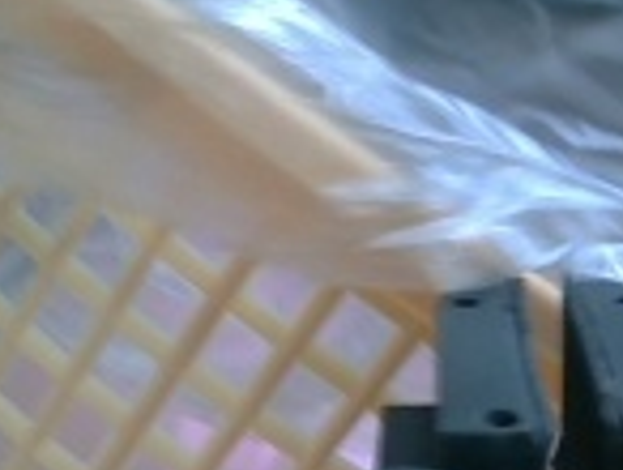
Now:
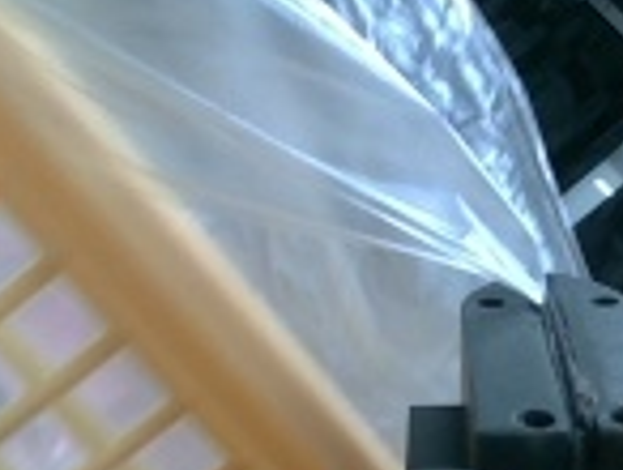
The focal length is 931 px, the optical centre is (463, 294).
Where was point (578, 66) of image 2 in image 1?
out of view
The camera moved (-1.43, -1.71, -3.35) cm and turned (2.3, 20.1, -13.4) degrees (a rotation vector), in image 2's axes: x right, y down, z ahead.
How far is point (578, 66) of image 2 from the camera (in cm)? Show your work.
Same point in image 1: out of view, so can't triangulate
Depth by eye: about 255.9 cm
